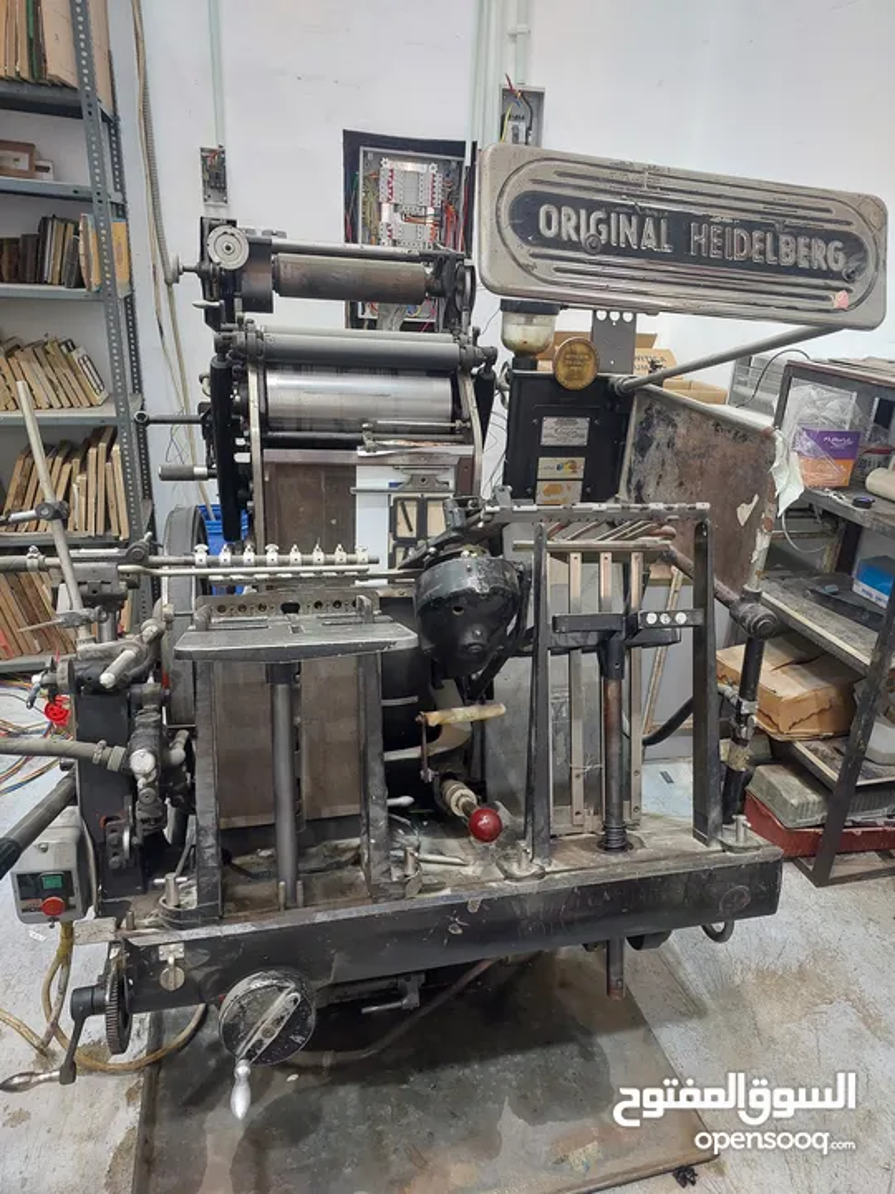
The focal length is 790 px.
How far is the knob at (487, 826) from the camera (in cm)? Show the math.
Opposite edges: (485, 804), (485, 843)
Actual size ≈ 6.1 cm
Size in pixels = 843 - 804 = 39 px
Distance = focal length · actual size / size in pixels = 790 · 6.1 / 39 = 123.6 cm
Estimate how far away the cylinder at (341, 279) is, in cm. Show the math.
Opposite edges: (273, 275), (427, 285)
Actual size ≈ 31.1 cm
Size in pixels = √((427 - 273)² + (285 - 275)²) = 154 px
Distance = focal length · actual size / size in pixels = 790 · 31.1 / 154 = 159.5 cm
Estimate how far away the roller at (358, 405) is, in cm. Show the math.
Opposite edges: (265, 400), (453, 406)
Actual size ≈ 36.2 cm
Size in pixels = √((453 - 265)² + (406 - 400)²) = 188 px
Distance = focal length · actual size / size in pixels = 790 · 36.2 / 188 = 152.1 cm
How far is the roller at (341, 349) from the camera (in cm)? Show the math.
Opposite edges: (248, 347), (461, 354)
Actual size ≈ 39.6 cm
Size in pixels = √((461 - 248)² + (354 - 347)²) = 213 px
Distance = focal length · actual size / size in pixels = 790 · 39.6 / 213 = 146.9 cm
